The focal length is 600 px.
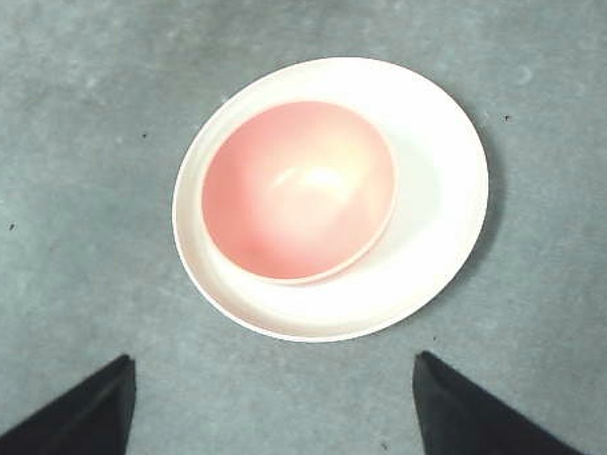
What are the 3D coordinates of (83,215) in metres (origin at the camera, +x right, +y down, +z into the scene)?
(-0.165, -0.009, 0.444)

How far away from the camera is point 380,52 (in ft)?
1.485

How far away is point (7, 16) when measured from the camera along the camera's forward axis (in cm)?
55.6

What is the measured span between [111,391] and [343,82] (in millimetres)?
357

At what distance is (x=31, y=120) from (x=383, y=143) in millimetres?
306

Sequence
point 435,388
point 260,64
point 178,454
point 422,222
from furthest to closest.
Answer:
1. point 260,64
2. point 422,222
3. point 178,454
4. point 435,388

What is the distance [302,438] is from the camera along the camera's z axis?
34.7 centimetres

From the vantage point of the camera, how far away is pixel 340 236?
0.391 metres

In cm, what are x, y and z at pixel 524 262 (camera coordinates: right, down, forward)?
(13.1, 2.1, 36.5)

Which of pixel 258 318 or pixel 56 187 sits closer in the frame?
pixel 258 318

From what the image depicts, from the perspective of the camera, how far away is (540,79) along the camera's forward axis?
1.362 ft

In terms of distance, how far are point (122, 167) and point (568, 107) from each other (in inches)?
12.49

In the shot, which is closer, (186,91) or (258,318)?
(258,318)

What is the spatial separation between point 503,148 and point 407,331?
0.138 meters

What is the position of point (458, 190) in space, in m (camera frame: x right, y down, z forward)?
(0.096, -0.023, 0.380)

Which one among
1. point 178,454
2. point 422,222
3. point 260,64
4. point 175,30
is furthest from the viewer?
point 175,30

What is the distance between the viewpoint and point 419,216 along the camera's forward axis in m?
0.386

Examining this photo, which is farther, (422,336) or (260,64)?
(260,64)

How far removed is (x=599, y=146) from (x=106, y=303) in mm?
338

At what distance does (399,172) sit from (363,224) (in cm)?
4.4

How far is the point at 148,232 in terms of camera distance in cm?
42.7

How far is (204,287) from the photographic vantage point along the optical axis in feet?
1.244

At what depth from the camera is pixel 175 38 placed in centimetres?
50.0
